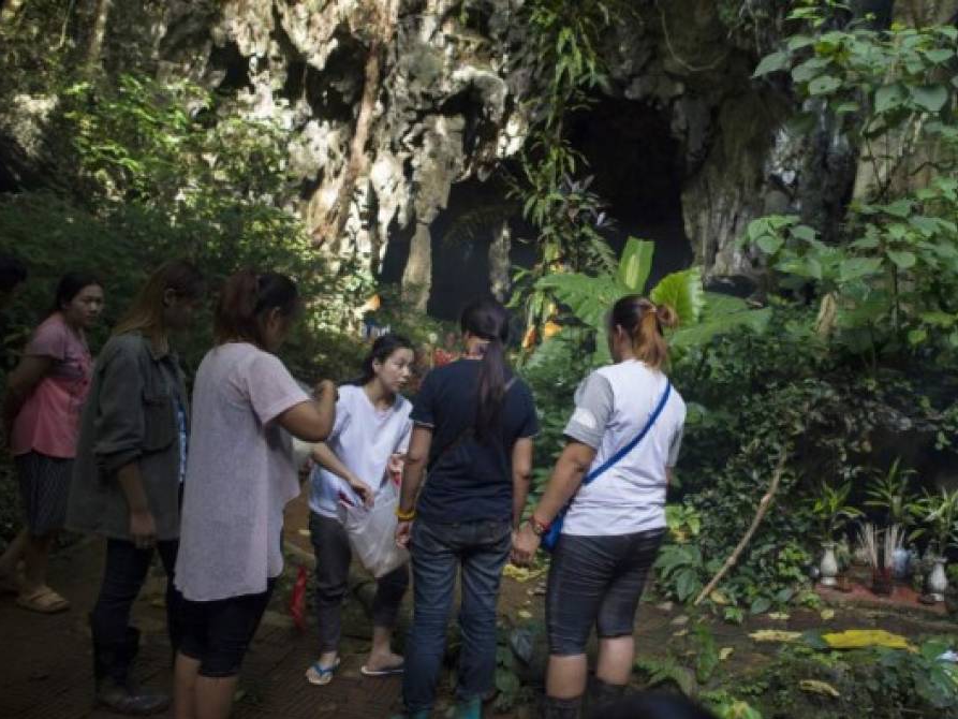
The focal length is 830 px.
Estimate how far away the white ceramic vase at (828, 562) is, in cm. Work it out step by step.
Edge pixels: (828, 543), (828, 587)
Real size ≈ 28.4 cm
Size in the image = 587 - 543 = 44 px
Depth = focal length × real size / size in the image = 830 × 28.4 / 44 = 535.7 cm
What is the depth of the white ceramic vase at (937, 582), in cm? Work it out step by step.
Edge pixels: (939, 556), (936, 602)
Real size ≈ 28.8 cm
Size in the image = √((939 - 936)² + (602 - 556)²) = 46 px
Depth = focal length × real size / size in the image = 830 × 28.8 / 46 = 519.7 cm
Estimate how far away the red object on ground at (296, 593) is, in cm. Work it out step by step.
Edge pixels: (301, 565), (296, 628)
Real size ≈ 32.0 cm
Size in the image = √((301 - 296)² + (628 - 565)²) = 63 px
Depth = focal length × real size / size in the image = 830 × 32.0 / 63 = 421.6 cm
